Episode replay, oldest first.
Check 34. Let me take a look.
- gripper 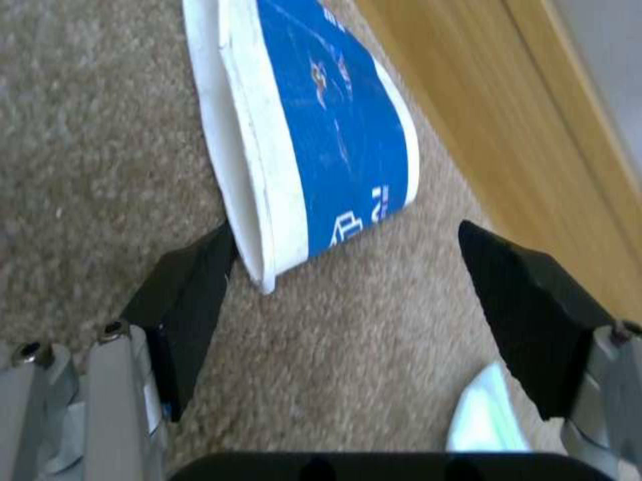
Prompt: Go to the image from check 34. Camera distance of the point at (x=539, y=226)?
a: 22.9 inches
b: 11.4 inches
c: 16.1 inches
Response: b

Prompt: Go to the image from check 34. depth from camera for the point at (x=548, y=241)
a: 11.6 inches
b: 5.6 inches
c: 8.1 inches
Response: a

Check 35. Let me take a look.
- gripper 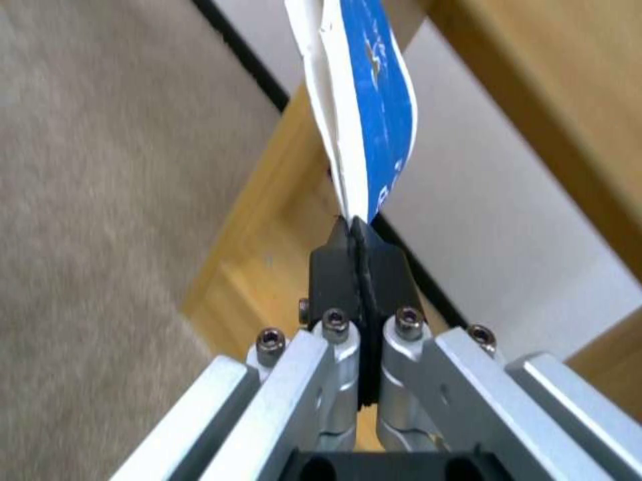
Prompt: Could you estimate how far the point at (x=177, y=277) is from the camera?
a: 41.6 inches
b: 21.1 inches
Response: b

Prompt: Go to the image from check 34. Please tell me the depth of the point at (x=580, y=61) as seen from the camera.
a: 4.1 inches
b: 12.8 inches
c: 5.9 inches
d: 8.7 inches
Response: d

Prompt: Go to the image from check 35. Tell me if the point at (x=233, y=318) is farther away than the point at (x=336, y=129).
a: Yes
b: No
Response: a

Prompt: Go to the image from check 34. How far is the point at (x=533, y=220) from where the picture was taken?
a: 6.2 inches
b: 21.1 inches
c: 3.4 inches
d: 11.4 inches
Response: d

